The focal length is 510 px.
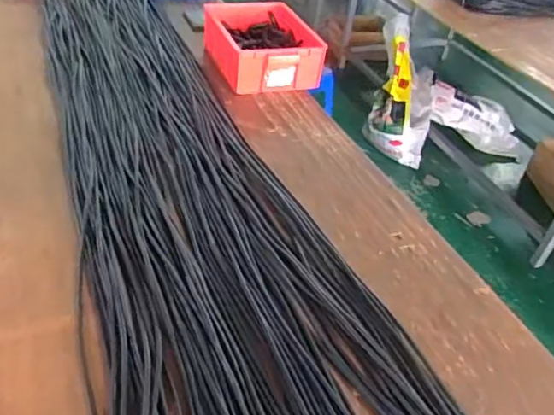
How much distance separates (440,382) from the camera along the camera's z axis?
895 millimetres

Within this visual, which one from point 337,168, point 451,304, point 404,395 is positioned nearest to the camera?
point 404,395

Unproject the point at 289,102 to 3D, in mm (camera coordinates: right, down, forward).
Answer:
(39, -330, 1632)

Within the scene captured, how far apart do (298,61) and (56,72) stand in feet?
2.52

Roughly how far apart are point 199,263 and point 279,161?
45.4cm

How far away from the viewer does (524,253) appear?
2363 mm

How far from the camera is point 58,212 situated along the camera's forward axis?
1.12m

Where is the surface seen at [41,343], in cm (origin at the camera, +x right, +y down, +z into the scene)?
(-41.6, 24.1, 89.0)

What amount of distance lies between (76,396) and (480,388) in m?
0.69

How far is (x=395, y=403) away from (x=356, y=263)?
349 mm

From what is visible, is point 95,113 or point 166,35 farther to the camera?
point 166,35

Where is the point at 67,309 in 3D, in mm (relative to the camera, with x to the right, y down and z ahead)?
(-391, 191, 946)

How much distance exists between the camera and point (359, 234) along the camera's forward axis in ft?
3.96

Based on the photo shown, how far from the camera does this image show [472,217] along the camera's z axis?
2.67 meters

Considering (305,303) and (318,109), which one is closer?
(305,303)

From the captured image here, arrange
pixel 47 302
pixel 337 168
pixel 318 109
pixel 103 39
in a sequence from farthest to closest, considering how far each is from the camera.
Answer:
pixel 103 39
pixel 318 109
pixel 337 168
pixel 47 302

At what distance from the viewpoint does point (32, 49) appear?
67.74 inches

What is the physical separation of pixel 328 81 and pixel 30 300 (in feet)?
6.30

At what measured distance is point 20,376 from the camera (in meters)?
0.84

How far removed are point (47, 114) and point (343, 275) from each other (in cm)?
96.7

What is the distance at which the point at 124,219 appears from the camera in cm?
112.2

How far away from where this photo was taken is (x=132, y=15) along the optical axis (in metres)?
2.00

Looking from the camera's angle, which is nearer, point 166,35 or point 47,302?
point 47,302
